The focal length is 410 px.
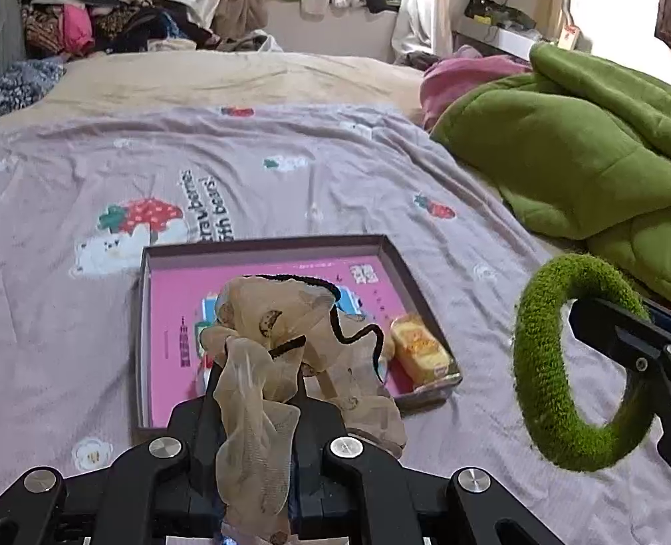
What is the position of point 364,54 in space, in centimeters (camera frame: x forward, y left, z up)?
(269.0, -26.3, 157.2)

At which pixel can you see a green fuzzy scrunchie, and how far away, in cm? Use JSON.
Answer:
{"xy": [542, 371], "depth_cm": 11.5}

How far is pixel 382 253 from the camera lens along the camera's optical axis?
52.9 centimetres

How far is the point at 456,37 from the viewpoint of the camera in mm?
2676

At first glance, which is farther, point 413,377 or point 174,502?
point 413,377

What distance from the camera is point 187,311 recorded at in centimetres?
41.3

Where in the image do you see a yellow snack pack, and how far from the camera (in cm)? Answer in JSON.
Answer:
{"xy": [423, 357], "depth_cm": 38.0}

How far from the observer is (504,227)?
2.048 feet

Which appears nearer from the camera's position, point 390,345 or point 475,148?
point 390,345

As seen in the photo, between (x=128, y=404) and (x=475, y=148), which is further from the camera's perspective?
(x=475, y=148)

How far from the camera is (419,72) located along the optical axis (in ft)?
5.07

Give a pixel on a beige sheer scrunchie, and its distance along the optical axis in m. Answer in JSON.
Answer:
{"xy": [267, 391], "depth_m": 0.094}

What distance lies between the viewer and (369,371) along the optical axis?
0.409ft

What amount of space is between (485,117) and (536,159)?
0.14 meters

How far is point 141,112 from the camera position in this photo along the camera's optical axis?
0.78 m

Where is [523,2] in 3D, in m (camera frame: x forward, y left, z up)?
(2.589, -1.661, 2.142)

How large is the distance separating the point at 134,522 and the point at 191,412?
0.115ft

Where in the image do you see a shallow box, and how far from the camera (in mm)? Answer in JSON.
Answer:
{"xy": [142, 337], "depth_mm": 351}

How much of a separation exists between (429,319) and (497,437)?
149 millimetres

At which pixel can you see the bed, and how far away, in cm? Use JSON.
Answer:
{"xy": [0, 271], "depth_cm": 38.0}

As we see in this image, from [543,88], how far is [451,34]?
244.1 cm

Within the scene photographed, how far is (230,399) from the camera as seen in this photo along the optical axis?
8.7 cm
